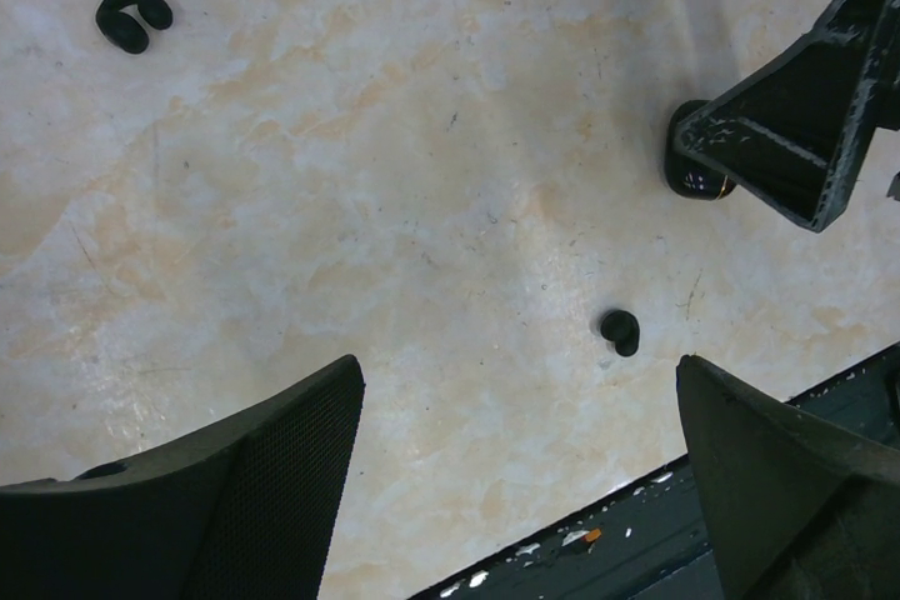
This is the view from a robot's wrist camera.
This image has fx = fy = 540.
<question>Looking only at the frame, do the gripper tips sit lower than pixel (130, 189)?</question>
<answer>yes</answer>
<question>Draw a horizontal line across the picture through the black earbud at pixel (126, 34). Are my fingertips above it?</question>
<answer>no</answer>
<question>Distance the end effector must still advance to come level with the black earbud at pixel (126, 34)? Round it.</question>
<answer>5 inches</answer>
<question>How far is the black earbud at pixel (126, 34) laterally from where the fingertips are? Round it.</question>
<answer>left: 6 inches</answer>
